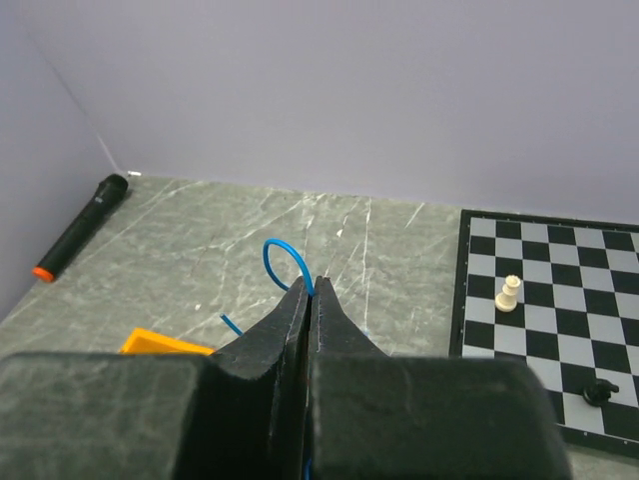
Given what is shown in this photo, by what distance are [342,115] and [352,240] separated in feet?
0.640

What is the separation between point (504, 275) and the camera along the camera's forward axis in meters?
0.532

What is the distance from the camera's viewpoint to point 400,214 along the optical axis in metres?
0.659

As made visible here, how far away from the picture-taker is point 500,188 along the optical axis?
598mm

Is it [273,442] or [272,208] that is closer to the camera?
[273,442]

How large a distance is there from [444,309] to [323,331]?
478mm

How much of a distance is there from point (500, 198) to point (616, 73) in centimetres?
22.2

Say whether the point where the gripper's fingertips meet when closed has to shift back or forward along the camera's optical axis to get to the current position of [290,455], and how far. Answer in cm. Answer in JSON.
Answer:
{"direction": "back", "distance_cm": 7.6}

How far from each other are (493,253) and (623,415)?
9.21 inches

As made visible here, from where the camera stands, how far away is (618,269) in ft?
1.679

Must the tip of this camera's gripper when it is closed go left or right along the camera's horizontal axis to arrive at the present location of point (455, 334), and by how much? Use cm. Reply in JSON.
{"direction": "right", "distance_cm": 16.7}

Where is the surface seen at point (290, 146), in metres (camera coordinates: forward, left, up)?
(0.669, 0.063, 0.156)

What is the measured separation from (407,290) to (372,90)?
0.935 ft

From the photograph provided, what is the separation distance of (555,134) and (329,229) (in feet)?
1.159

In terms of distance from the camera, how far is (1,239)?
65.7cm

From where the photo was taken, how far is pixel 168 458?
1.14 inches

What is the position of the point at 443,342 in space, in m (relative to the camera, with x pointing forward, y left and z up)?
(0.505, -0.151, -0.135)

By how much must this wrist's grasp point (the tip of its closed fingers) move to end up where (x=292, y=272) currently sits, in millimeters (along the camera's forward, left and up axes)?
(465, 49, -35)

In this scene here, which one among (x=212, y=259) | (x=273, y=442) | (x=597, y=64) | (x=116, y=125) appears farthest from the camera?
(x=116, y=125)

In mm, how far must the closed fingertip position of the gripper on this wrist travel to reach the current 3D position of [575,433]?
409

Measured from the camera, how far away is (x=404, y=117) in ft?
1.834

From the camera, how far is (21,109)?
668 millimetres

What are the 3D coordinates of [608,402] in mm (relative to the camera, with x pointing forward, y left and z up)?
(414, -300, -175)

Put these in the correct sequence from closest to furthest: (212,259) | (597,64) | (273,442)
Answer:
(273,442)
(597,64)
(212,259)

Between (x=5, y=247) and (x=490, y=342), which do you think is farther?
(x=5, y=247)

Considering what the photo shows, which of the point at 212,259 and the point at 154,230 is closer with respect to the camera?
the point at 212,259

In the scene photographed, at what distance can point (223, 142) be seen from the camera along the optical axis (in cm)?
71.3
